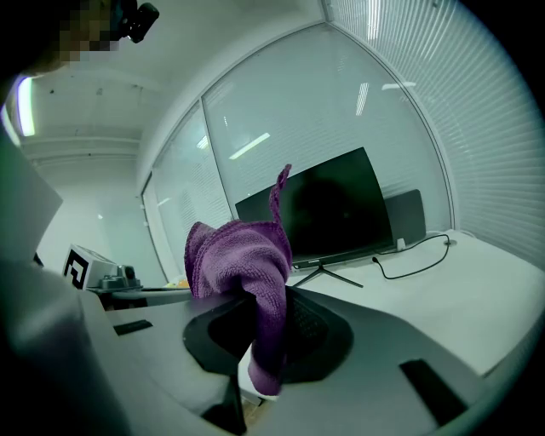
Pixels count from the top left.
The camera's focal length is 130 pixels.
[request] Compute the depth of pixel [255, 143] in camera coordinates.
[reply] Approx. 74.0 cm.
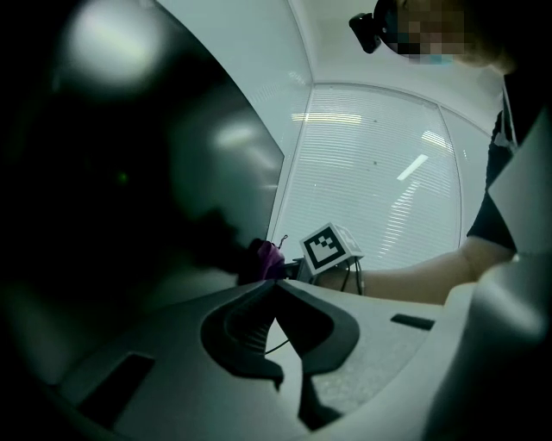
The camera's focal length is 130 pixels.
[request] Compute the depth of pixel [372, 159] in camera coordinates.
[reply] Approx. 68.8 cm.
